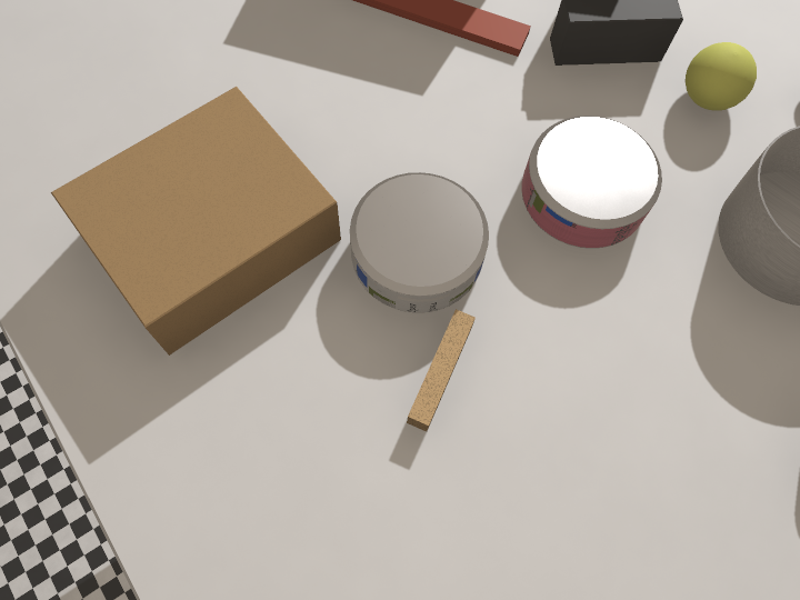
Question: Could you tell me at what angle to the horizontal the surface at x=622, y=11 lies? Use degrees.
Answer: around 0 deg

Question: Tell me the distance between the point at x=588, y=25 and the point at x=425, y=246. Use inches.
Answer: around 8.1 inches

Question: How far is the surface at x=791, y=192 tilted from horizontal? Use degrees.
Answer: around 0 deg

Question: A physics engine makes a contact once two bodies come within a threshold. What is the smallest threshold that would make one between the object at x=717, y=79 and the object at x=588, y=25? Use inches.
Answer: around 0.8 inches

